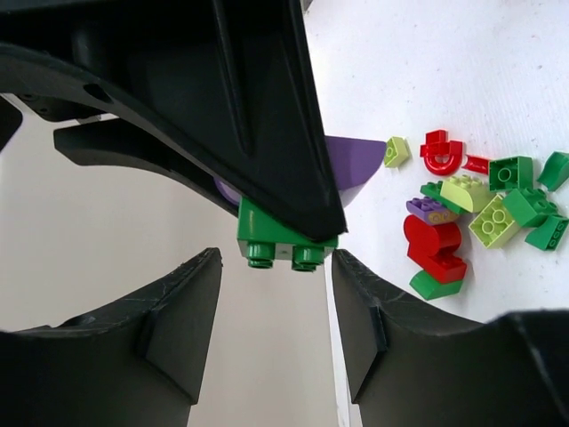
Prompt: If the wrist camera rolled 180 degrees about its lens axis, on which side of the purple lego @ (425, 208) would the dark green lego @ (265, 240) appear, left or right?
Response: Right

Prompt: After rotating this photo by 360 degrees, is the dark green lego @ (265, 240) to the right or left of the green brick @ (423, 282)?
Response: Left

Prompt: If I poke the green brick @ (423, 282) on its left side, will it slide toward the centre of the photo?
Response: No

Prompt: To spot the purple lego @ (425, 208) near the end of an edge-to-edge sweep of the photo, should the sweep begin at the left or right edge?
Response: Left

Prompt: To make the dark green lego @ (265, 240) as far from the camera as the green brick @ (423, 282), which way would the dark green lego @ (265, 240) need to move, away from the camera or toward the camera?
Response: Away from the camera

